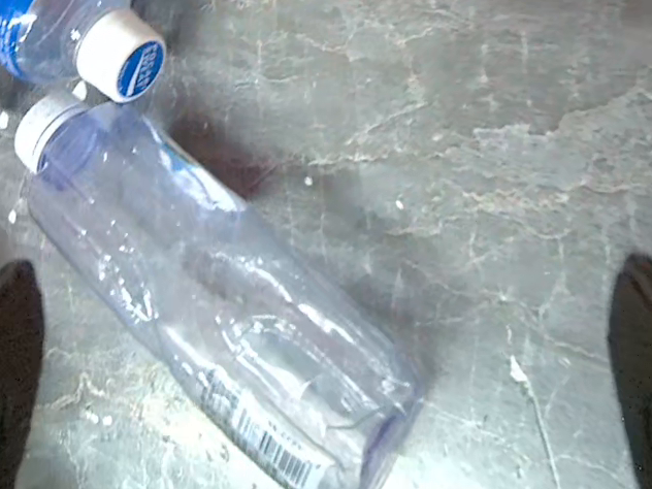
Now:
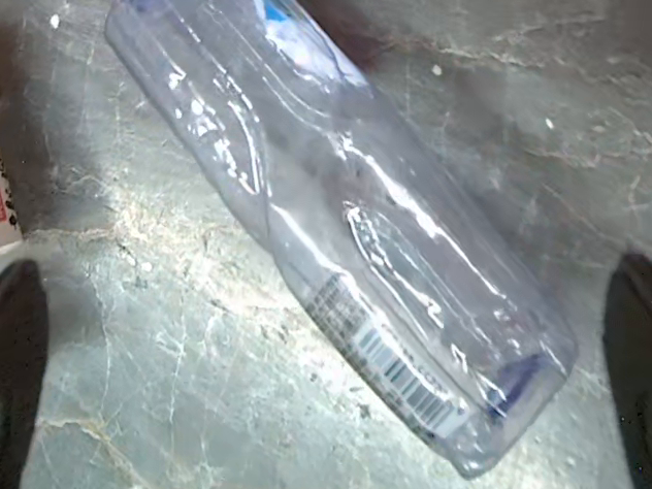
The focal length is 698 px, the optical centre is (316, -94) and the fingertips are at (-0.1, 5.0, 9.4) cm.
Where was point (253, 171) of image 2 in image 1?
[146, 300]
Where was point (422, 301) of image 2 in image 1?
[281, 377]
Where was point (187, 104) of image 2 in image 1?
[94, 259]
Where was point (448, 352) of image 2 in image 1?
[306, 416]
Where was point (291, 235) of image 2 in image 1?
[176, 347]
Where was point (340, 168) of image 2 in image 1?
[248, 288]
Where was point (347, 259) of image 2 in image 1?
[217, 355]
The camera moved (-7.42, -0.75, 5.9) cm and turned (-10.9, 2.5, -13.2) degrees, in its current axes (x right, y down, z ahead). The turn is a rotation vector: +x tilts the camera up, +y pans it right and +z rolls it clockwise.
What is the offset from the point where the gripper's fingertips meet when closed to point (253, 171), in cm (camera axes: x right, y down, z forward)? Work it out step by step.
In image 1: (146, 300)
Lens distortion: small
Corrected for the turn = (146, 300) rotated by (10.9, -2.5, 13.2) degrees = (62, 97)
Parallax in x = 62 - 253 = -191 px
Pixels from centre = 62 - 316 = -254 px
Depth = (focal length * move right - pixels from centre * move ahead) / parallax = (698 * (-7.42) - (-254) * 5.9) / (-191) = (-5179.16 - (-1498.6)) / (-191) = -3680.56 / (-191) = 19.3 cm
Right of the camera: about -1.7 cm
Down from the camera: about 6.9 cm
From the fingertips = (right, down, depth) - fingertips = (-1.7, 6.9, 19.3) - (-0.1, 5.0, 9.4) = (-1.6, 1.9, 9.9) cm
Between the fingers? no
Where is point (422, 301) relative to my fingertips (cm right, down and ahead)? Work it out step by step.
In image 1: (281, 377)
Lens distortion: small
Corrected for the turn = (281, 377) rotated by (10.9, -2.5, 13.2) degrees = (173, 186)
Parallax in x = 173 - 422 = -249 px
Pixels from centre = 173 - 316 = -143 px
Depth = (focal length * move right - pixels from centre * move ahead) / parallax = (698 * (-7.42) - (-143) * 5.9) / (-249) = (-5179.16 - (-843.7)) / (-249) = -4335.46 / (-249) = 17.4 cm
Right of the camera: about 2.7 cm
Down from the camera: about 9.3 cm
From the fingertips = (right, down, depth) - fingertips = (2.7, 9.3, 17.4) - (-0.1, 5.0, 9.4) = (2.8, 4.3, 8.0) cm
Between the fingers? no
